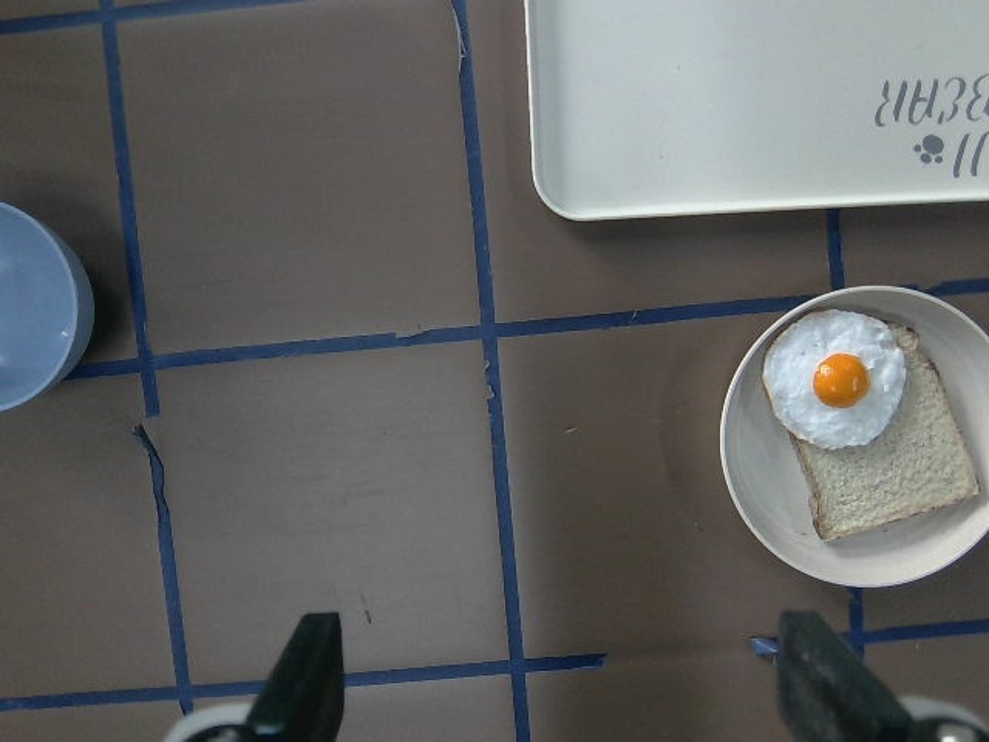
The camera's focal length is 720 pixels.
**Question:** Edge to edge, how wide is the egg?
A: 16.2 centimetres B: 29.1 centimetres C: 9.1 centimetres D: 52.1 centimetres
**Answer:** C: 9.1 centimetres

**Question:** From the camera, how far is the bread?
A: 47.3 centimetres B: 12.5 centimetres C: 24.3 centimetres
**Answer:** A: 47.3 centimetres

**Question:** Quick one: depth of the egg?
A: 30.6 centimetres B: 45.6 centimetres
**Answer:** B: 45.6 centimetres

